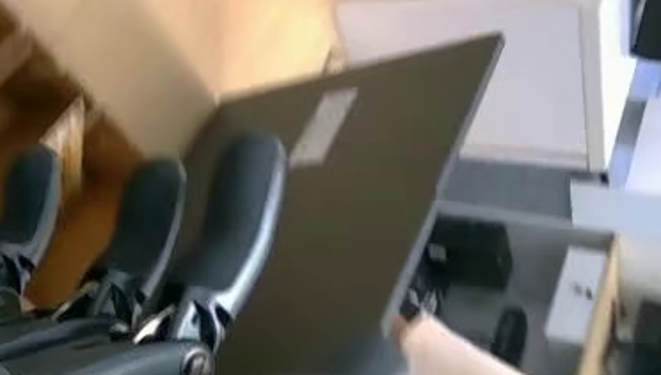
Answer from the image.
The picture puts the spot at pixel (653, 354) at a depth of 3.29m.
The range from the camera to the spot at pixel (660, 333) is 3.32m.
From the look of it, the spot at pixel (638, 253) is 3.31m from the camera.
